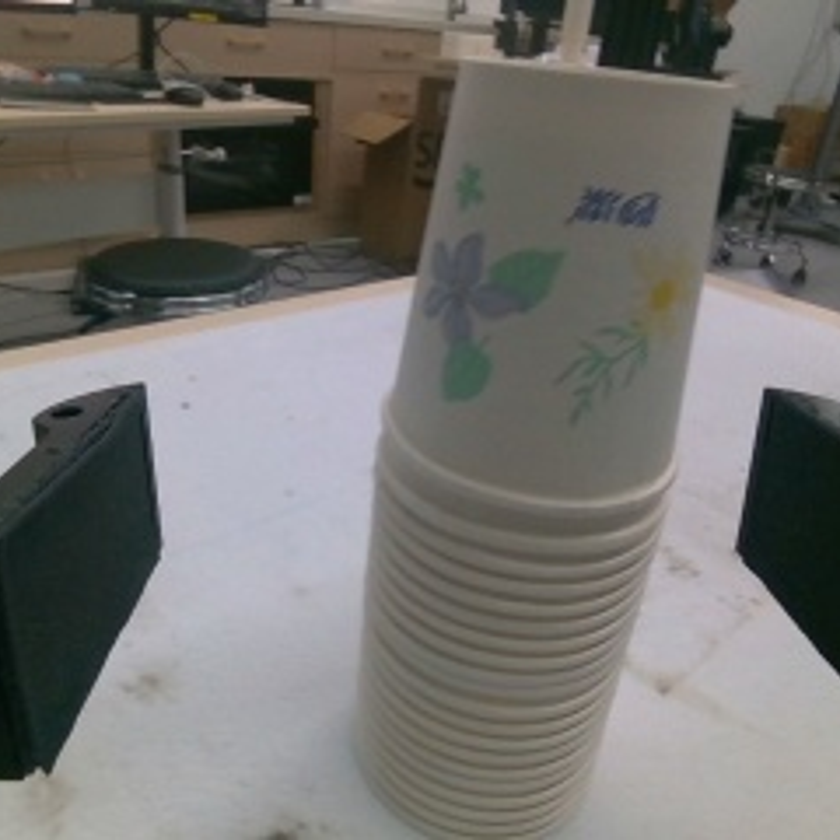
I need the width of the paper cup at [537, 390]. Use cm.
Maybe 5.4cm.
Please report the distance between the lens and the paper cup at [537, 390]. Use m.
0.148m, roughly.
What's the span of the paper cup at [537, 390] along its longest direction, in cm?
Approximately 7.9cm.
